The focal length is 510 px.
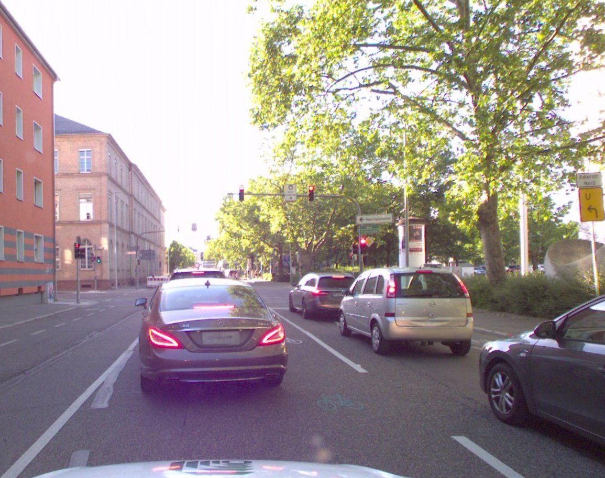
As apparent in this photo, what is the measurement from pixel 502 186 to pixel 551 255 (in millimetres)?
4607

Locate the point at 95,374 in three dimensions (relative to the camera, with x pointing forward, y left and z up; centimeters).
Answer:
(724, 320, -205)

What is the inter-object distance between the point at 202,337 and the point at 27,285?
64.1 ft

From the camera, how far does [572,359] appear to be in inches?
180

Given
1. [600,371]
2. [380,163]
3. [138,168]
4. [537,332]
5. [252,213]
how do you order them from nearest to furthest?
1. [600,371]
2. [537,332]
3. [380,163]
4. [138,168]
5. [252,213]

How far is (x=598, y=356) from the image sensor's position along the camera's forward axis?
4.38 metres

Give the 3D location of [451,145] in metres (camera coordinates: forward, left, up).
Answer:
(20.33, -5.16, 3.32)

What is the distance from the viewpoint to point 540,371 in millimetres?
4983

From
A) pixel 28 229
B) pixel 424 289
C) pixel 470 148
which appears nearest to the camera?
pixel 424 289

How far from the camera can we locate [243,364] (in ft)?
18.7

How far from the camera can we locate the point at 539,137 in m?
21.3

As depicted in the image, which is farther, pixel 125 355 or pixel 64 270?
pixel 64 270

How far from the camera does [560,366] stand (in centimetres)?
471

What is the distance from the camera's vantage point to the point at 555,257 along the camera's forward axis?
15.8 meters

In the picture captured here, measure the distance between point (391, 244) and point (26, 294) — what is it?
1770 inches

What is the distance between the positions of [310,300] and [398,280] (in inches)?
256

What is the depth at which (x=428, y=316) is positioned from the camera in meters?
9.43

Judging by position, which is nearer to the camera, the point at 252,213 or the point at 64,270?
the point at 64,270

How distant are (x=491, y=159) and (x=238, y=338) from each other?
1489 centimetres

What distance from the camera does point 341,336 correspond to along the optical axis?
1201 centimetres

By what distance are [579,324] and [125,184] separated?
52.1 meters

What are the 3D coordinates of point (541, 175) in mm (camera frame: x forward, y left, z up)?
(23532, -9461, 2517)

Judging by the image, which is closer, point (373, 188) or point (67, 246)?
point (67, 246)
